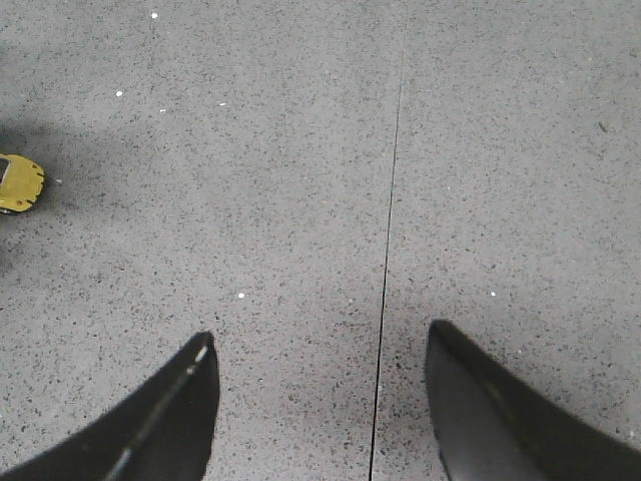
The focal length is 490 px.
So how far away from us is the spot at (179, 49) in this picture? about 470mm
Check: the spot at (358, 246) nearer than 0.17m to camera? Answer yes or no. no
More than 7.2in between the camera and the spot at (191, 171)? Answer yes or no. yes
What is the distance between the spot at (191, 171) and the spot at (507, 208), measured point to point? about 257mm
